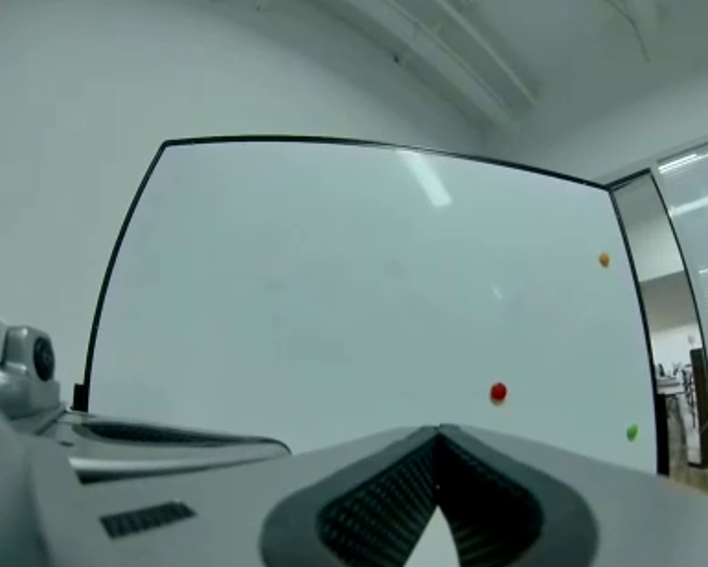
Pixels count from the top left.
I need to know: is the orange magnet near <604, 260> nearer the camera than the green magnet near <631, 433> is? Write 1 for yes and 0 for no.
0
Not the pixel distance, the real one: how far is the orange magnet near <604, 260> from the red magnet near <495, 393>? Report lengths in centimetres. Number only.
42.5
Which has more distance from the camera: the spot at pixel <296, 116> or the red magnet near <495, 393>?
spot at pixel <296, 116>
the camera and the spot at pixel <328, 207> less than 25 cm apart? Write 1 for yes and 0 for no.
0
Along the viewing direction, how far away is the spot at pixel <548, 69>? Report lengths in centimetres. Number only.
162.6
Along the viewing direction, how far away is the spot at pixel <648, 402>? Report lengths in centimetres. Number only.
35.0
